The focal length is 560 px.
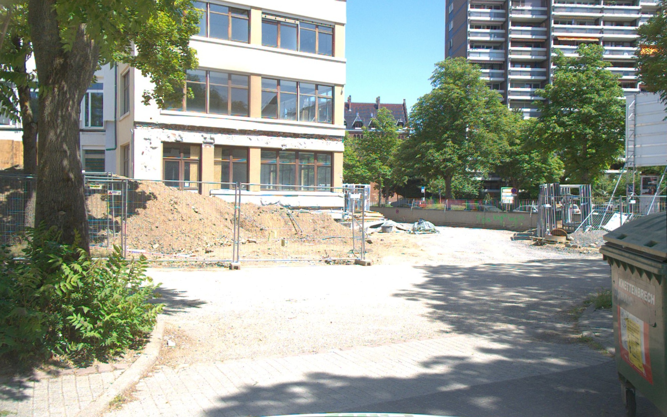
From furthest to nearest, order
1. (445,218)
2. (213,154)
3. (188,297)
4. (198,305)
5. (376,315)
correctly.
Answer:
1. (445,218)
2. (213,154)
3. (188,297)
4. (198,305)
5. (376,315)

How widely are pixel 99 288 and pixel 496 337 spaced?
4.53m

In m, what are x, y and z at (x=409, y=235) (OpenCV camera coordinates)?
(3.64, 1.49, 28.85)

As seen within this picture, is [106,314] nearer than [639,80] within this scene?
Yes

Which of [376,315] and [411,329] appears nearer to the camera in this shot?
[411,329]

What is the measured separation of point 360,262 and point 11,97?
37.4 ft

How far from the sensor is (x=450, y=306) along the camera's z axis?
8.96 metres

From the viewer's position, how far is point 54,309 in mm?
5253

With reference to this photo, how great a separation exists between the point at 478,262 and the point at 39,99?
1279 centimetres

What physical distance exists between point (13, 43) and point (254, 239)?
15.8m

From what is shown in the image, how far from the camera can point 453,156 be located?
44.7m

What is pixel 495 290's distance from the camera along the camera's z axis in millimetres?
10680

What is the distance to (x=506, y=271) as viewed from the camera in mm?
13887

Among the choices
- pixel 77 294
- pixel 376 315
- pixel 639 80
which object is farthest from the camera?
pixel 639 80

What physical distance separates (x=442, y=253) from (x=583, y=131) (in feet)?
63.1

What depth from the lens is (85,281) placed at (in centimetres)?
550

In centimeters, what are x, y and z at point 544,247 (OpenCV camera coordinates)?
(804, 158, 2198)

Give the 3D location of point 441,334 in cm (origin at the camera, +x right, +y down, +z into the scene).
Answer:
(127, 153, 697)

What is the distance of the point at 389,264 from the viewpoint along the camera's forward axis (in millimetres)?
15128

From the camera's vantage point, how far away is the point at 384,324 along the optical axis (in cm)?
752

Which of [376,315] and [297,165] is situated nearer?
[376,315]

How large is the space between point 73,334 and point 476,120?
43002 mm

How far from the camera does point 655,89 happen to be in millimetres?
10467
